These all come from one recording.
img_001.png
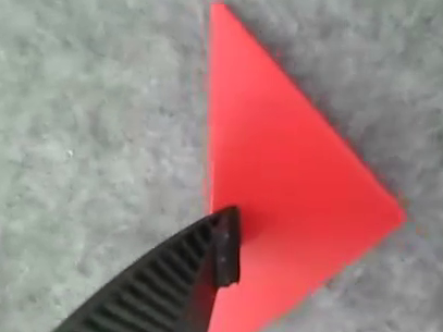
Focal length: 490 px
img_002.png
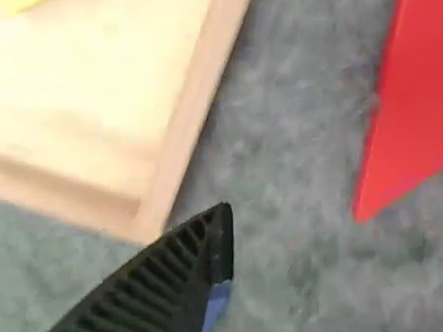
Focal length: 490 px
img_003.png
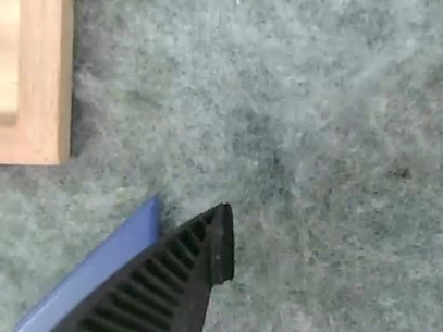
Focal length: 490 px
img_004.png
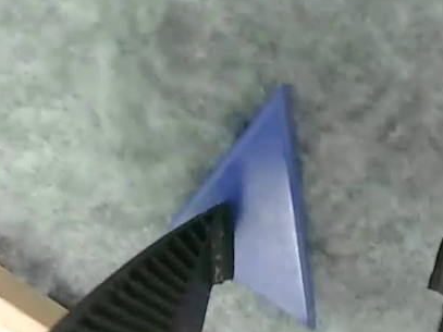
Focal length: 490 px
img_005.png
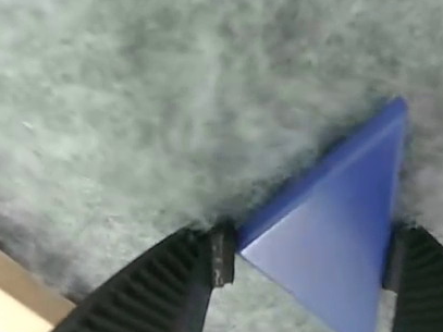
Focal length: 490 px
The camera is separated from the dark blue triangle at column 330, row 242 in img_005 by 11.1 cm.
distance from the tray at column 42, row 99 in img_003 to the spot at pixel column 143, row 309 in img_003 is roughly 6.4 cm
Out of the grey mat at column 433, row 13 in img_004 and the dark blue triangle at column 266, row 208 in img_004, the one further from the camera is the dark blue triangle.
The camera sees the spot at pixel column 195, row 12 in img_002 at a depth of 15.1 cm.
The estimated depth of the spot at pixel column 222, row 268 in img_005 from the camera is 11.3 cm.
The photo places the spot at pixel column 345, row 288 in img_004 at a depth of 13.8 cm.
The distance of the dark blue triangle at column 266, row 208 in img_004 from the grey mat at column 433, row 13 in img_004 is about 6.1 cm.
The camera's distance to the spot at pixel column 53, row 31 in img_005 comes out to 9.5 cm.
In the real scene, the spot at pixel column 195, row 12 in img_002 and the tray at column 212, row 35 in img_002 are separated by 1.1 cm, point to point.
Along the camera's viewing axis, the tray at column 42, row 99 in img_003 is 12.8 cm out.
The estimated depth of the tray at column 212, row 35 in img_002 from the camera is 14.6 cm.
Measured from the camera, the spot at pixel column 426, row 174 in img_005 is 10.5 cm away.
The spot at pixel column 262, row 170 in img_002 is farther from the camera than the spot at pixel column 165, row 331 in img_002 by 8.9 cm.
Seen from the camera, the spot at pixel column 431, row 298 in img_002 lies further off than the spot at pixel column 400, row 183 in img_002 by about 3.0 cm.
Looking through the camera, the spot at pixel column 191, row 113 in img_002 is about 15.8 cm away.
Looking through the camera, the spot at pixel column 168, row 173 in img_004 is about 13.0 cm away.
